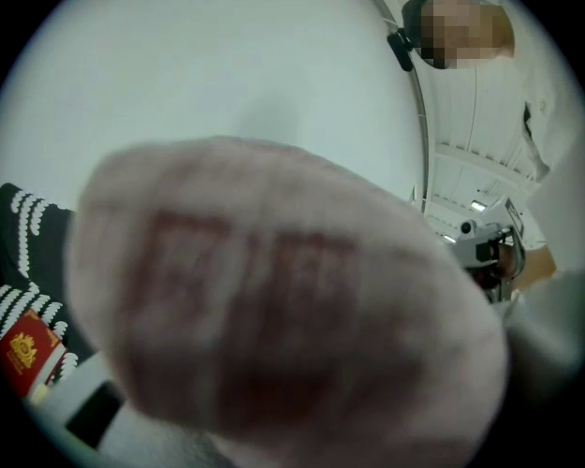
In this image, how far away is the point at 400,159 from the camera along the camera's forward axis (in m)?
1.131

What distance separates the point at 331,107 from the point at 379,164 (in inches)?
25.10

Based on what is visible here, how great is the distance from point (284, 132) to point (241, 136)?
17.0 cm

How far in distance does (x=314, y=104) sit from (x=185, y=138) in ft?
1.708

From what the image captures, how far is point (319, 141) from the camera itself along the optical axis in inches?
22.54

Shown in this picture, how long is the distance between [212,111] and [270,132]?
0.205m

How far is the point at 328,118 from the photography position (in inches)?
21.18

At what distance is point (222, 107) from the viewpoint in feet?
1.012

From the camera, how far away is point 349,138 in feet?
2.161

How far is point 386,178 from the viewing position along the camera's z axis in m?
1.075

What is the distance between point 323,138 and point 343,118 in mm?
186

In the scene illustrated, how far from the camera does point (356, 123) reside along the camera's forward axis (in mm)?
634

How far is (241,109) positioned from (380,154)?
1.011 m

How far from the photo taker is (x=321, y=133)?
557 millimetres

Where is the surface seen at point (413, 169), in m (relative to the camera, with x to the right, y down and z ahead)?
(1.683, -0.891, 1.508)

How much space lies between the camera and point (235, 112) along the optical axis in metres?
0.339

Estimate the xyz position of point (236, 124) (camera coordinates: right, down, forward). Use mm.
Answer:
(-177, -345, 359)

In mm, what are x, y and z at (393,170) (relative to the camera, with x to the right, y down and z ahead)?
(970, -605, 1117)
